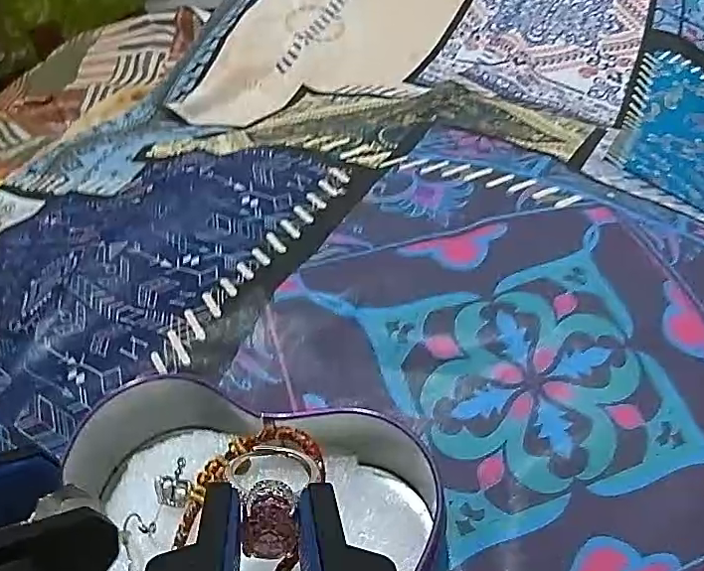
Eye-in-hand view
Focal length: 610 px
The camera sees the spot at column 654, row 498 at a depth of 155 mm.
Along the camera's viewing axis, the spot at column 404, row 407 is 186 mm out.
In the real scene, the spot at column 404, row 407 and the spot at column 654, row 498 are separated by 82 mm, point to point.
